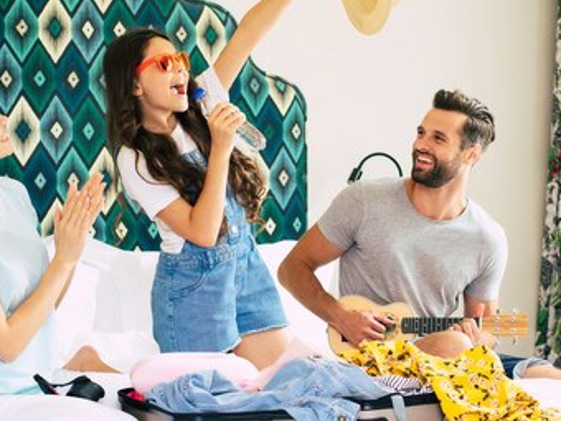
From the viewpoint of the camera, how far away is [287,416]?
2057 millimetres

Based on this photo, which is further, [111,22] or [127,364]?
[111,22]

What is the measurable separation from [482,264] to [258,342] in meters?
0.79

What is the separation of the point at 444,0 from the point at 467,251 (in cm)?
154

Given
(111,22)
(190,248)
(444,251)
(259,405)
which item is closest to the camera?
(259,405)

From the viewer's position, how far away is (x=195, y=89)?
9.24 ft

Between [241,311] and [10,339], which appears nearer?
[10,339]

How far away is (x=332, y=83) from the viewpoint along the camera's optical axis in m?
4.19

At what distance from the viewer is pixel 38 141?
12.1 feet

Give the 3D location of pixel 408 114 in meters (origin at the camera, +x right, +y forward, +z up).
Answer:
(0.49, 4.34, 0.37)

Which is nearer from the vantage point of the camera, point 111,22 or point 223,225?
point 223,225

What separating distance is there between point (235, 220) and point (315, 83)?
1513mm

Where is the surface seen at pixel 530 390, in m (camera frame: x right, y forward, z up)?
(0.57, 2.58, -0.41)

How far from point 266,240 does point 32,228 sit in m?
1.70

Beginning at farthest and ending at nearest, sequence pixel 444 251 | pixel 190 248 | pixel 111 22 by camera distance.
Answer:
1. pixel 111 22
2. pixel 444 251
3. pixel 190 248

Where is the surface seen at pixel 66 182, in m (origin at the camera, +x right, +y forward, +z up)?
(-0.70, 3.74, 0.09)

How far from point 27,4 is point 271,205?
1093 mm

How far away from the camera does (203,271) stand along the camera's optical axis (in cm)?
264

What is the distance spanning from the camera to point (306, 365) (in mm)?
2184

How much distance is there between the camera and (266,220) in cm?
404

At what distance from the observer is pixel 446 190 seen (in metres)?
3.25

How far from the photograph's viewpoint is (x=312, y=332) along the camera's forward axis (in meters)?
3.32

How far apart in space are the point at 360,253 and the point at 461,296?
1.24ft
